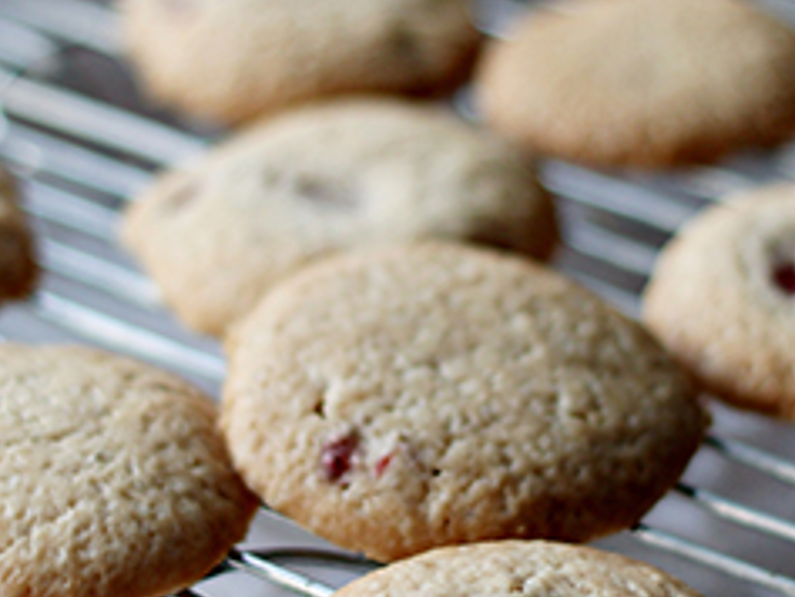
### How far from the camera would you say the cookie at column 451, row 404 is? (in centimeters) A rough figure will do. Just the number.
36

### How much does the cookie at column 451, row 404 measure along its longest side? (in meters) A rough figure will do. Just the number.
0.06

